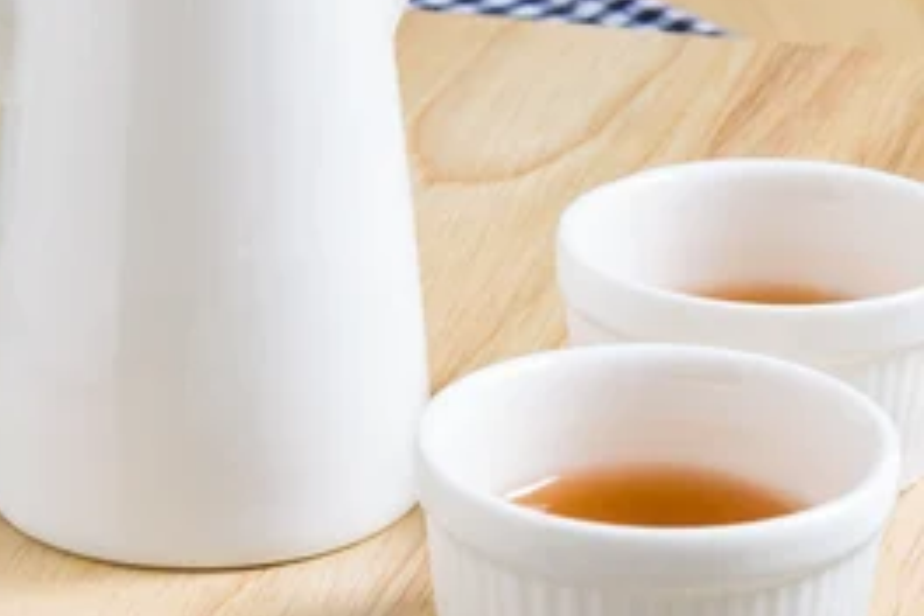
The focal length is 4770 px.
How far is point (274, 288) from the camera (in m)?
0.719
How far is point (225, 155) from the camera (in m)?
0.710
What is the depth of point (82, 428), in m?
0.729
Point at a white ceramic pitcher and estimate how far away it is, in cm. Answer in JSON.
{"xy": [183, 190], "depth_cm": 71.1}
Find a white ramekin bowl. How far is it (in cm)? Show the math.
Position in the image: (652, 586)
Endpoints: (432, 551), (880, 540)
Apparent span = sqrt((880 - 432)**2 + (551 - 540)**2) = 448 px
Physical span ~ 6.4 cm
Distance from the camera = focal length * physical span / apparent span = 4770 * 6.4 / 448 = 68.1 cm
